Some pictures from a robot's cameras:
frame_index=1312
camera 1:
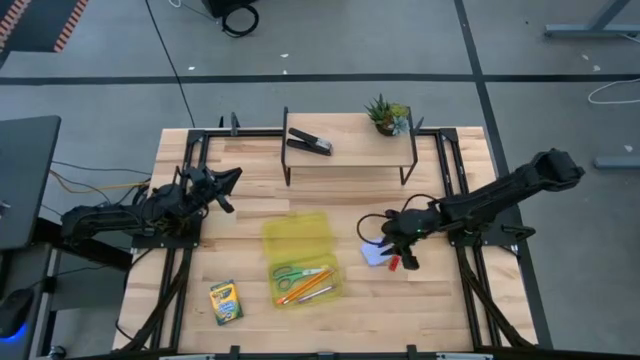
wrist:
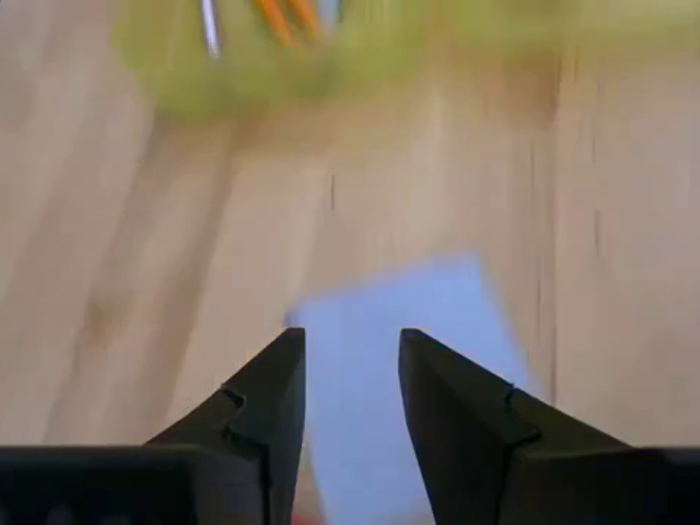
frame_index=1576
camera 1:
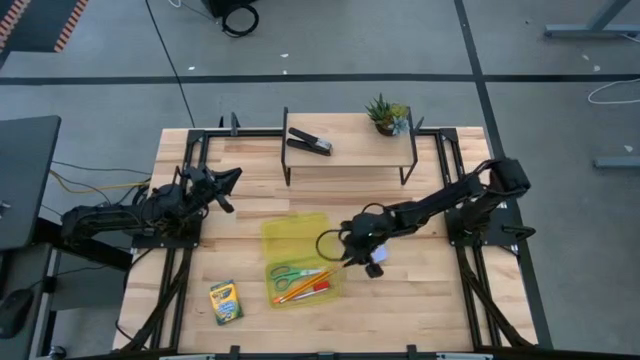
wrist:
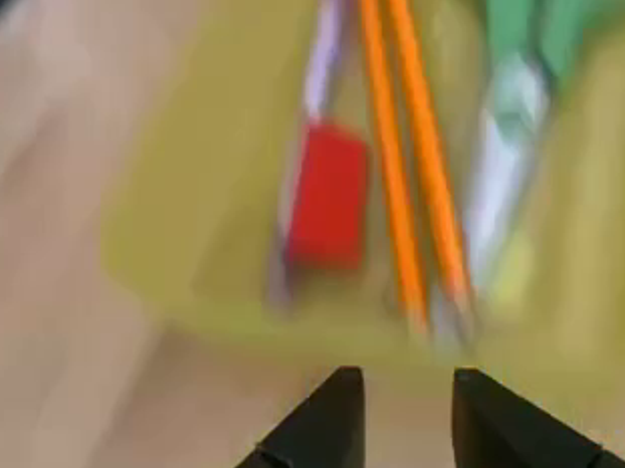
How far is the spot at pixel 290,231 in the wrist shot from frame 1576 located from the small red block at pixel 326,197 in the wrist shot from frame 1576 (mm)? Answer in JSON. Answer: {"result_mm": 15}
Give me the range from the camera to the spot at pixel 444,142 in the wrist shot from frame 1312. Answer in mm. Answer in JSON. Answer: {"result_mm": 204}
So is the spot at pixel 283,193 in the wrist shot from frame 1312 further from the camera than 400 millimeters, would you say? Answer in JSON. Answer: {"result": false}
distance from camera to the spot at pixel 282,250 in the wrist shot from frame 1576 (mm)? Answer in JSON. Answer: {"result_mm": 189}
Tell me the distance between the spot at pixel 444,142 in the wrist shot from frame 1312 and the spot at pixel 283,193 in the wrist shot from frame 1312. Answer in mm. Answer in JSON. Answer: {"result_mm": 72}
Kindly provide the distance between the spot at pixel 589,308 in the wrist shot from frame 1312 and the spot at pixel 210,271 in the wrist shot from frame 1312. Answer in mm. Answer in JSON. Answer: {"result_mm": 144}
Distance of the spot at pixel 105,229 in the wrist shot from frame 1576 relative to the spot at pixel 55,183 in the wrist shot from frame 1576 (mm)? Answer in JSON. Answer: {"result_mm": 31}
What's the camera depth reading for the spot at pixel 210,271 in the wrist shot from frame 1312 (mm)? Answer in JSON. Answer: {"result_mm": 193}
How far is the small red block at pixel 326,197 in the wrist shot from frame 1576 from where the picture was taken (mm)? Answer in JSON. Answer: {"result_mm": 190}
